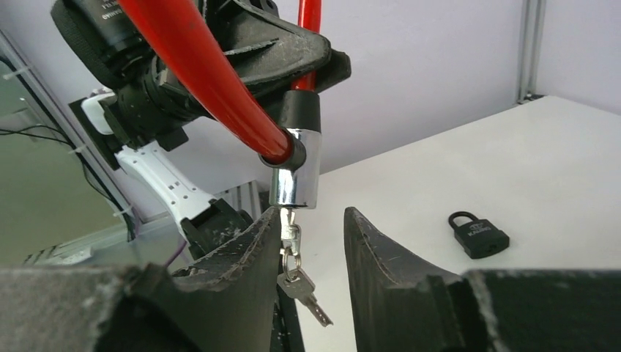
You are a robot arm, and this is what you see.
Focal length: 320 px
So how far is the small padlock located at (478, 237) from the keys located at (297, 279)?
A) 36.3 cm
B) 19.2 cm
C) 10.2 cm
A
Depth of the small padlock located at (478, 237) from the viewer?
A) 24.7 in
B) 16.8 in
B
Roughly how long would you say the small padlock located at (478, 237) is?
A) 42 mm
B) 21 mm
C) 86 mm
C
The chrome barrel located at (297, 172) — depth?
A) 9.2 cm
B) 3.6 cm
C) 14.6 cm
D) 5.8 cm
C
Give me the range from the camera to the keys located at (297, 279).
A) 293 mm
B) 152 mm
B
